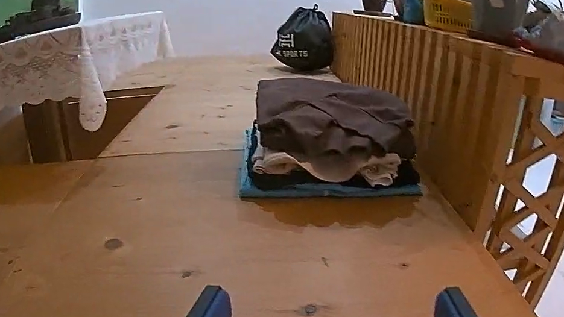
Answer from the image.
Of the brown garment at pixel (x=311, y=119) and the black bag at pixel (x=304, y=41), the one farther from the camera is the black bag.
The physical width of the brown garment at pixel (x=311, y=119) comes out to 26.4 cm.
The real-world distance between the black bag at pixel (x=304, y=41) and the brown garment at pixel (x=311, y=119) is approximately 96.4 cm.
